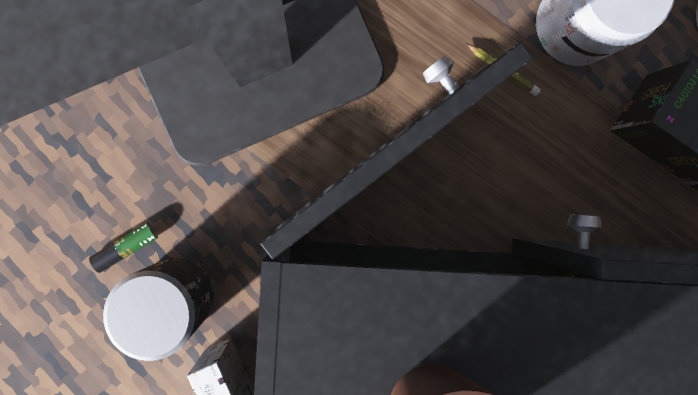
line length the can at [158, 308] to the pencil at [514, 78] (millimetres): 397
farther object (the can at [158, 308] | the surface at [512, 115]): surface at [512, 115]
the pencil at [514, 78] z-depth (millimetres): 643
